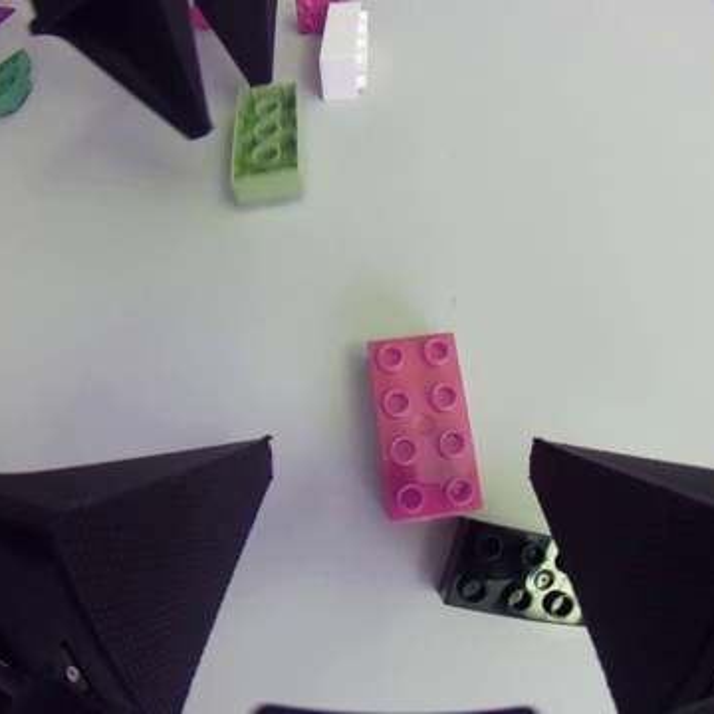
From this photo, how wide is the large red brick at pixel (425, 423) in millimeters?
Answer:
31
Next: overall length of the large red brick at pixel (425, 423). Answer in millimeters.
Answer:
62
What's the distance from my viewpoint to the black brick at pixel (512, 572) in millimeters?
Answer:
131
